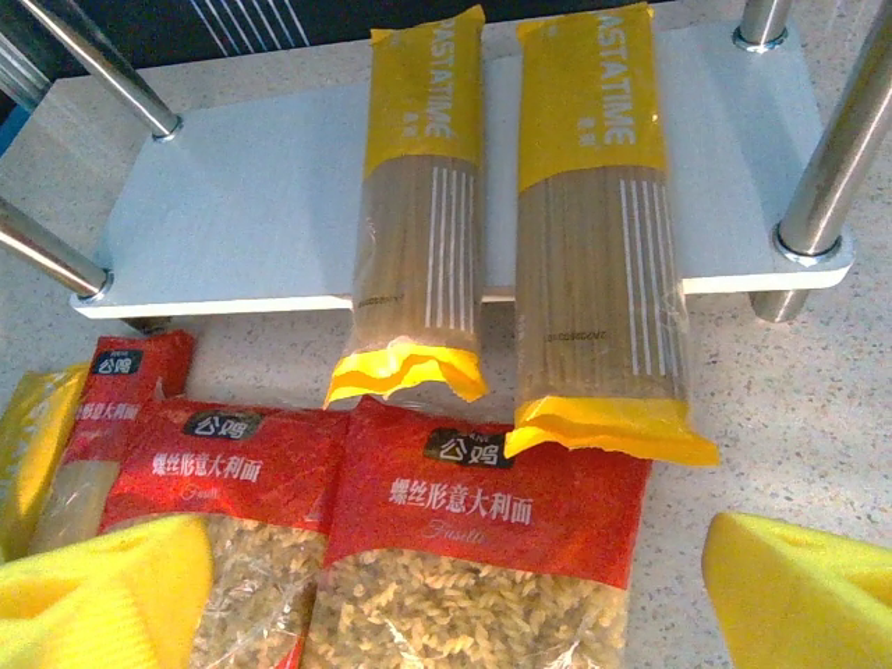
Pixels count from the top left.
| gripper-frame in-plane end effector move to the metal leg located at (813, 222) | 0.164 m to the right; 0.012 m up |
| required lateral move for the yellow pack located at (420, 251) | left |
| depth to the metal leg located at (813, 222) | 0.245 m |
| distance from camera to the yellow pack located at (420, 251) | 0.291 m |
